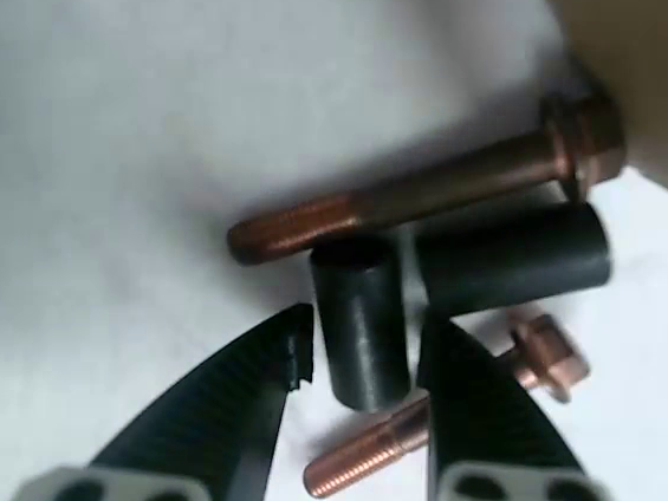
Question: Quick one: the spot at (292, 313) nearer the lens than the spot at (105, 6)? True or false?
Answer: false

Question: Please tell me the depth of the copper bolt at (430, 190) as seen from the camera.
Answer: approx. 4 inches

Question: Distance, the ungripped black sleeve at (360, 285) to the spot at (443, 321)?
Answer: approx. 1 inch

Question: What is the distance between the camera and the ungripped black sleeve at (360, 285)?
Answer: approx. 4 inches

